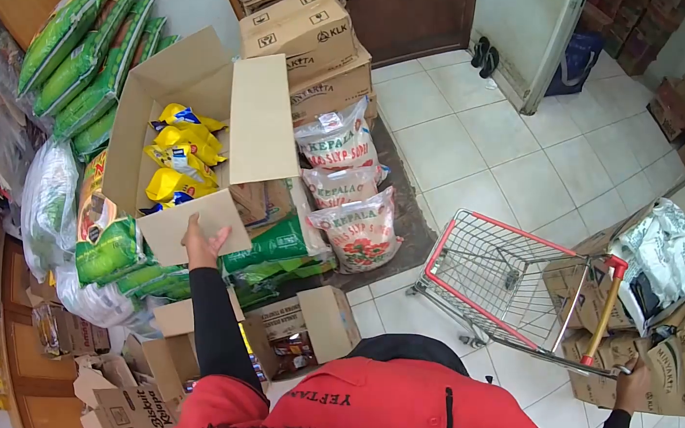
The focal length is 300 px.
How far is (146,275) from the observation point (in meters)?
0.816

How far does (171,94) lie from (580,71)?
2.356 meters

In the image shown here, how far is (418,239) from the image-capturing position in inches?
56.78

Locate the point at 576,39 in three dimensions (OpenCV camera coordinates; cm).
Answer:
(157.0, -119.9, 129.8)

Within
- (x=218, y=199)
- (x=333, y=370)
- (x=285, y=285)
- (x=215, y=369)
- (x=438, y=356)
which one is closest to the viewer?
(x=333, y=370)

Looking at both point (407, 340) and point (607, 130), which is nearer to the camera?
point (407, 340)

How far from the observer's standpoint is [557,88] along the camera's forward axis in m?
1.500

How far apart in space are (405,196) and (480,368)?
944 millimetres

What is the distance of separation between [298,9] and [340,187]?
27.62 inches

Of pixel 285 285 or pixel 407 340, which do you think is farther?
pixel 285 285

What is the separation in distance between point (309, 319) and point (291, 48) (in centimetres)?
85.8

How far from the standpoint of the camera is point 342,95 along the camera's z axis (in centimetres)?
108.7

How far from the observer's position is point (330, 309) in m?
0.991

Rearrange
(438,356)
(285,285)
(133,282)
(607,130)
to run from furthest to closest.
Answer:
(607,130), (285,285), (133,282), (438,356)

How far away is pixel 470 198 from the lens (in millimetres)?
1438

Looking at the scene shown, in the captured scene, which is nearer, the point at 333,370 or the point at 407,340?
the point at 333,370

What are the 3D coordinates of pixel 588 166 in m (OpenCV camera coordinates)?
(1.557, -0.300, 1.409)

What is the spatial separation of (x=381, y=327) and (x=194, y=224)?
1048 millimetres

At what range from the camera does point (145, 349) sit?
0.728m

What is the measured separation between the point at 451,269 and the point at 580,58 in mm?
1810

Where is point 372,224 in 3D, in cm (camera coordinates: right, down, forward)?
(11.2, 4.0, 111.6)

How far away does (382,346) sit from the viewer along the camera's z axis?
1.475 ft

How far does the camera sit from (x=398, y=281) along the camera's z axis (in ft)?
4.297
